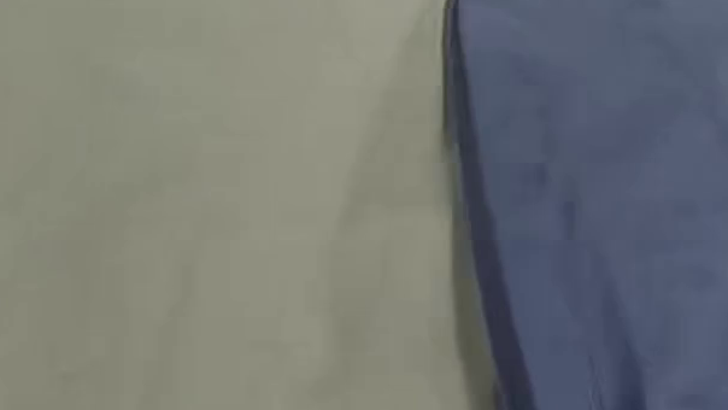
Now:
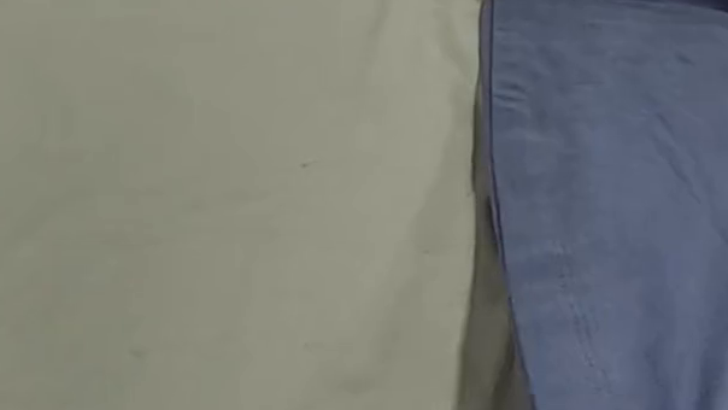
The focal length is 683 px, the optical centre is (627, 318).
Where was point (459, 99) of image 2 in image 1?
[440, 33]
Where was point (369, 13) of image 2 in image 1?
out of view
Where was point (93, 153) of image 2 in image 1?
[32, 151]
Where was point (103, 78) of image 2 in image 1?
[47, 72]
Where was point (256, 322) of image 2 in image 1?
[201, 316]
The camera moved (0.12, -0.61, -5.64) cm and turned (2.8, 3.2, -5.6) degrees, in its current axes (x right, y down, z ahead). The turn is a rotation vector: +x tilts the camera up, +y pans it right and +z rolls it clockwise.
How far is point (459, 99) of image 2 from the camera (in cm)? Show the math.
Match in image 1: (440, 33)
Lens distortion: too large to triangulate
Estimated depth ≈ 32.6 cm
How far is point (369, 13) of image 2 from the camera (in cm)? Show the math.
Match in image 1: out of view, so can't triangulate
Estimated depth ≈ 36.7 cm
